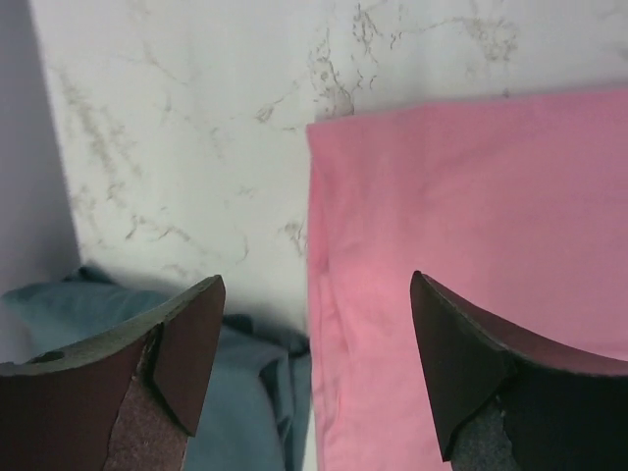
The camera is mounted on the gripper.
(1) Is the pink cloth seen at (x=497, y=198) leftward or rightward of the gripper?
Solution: Right
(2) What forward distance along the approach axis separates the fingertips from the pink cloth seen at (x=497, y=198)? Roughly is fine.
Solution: Roughly 63 millimetres
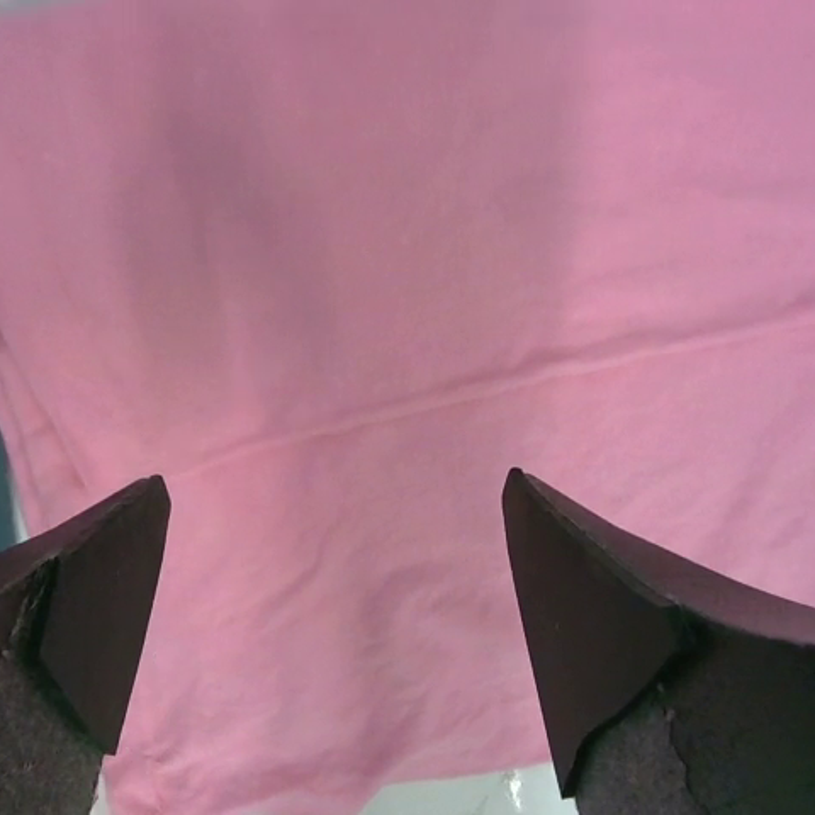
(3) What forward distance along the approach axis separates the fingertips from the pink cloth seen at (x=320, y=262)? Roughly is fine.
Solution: Roughly 96 millimetres
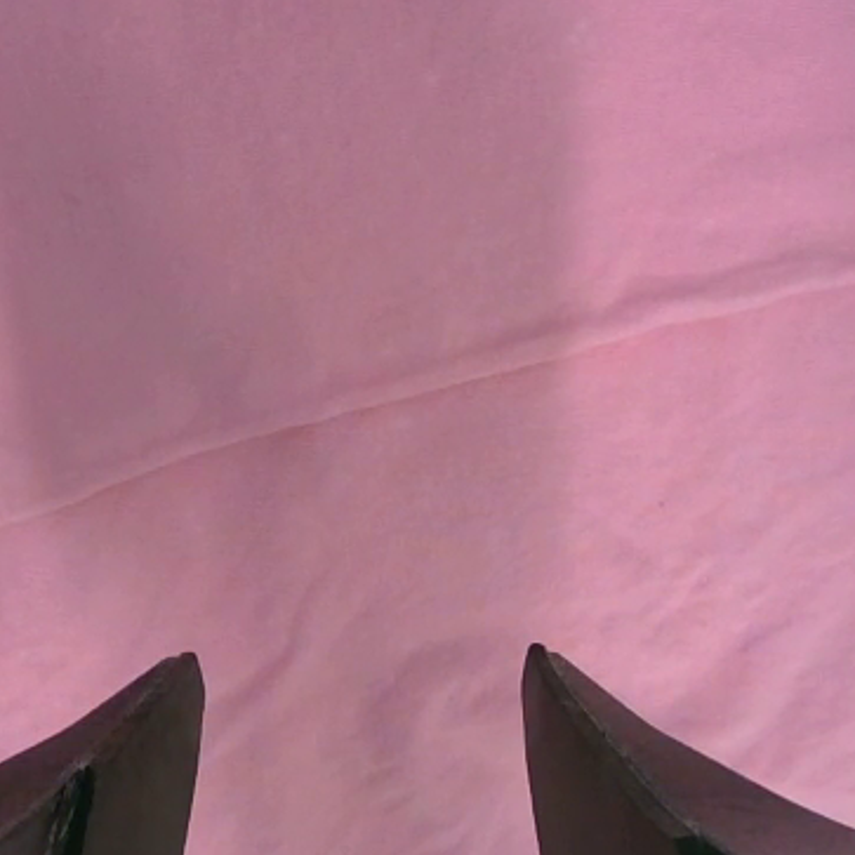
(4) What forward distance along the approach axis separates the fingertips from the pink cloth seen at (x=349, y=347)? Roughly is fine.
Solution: Roughly 78 millimetres
